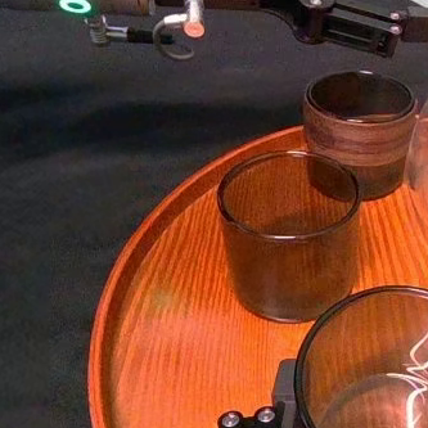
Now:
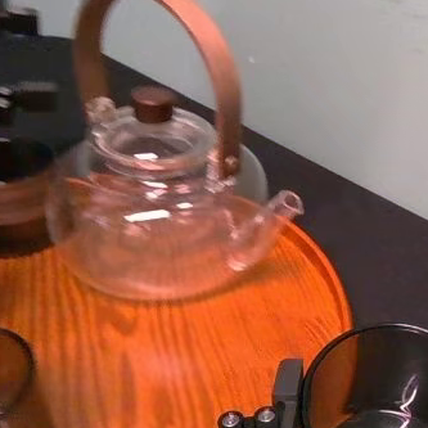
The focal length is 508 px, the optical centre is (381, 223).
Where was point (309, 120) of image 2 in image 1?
out of view
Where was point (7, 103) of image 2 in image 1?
[397, 29]
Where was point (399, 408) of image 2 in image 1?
out of view
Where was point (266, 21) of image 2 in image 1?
out of view
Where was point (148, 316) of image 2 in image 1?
out of view
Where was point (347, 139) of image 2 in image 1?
out of view
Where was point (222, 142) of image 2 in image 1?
out of view
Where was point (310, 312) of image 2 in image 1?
out of view
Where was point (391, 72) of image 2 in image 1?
out of view
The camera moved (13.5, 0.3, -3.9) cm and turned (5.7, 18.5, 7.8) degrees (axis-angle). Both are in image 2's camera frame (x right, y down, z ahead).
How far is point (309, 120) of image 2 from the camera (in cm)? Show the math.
Same point in image 1: out of view, so can't triangulate
Depth: about 53.6 cm
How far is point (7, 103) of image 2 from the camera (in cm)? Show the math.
Same point in image 1: (397, 29)
Lens distortion: too large to triangulate
Depth: about 30.0 cm
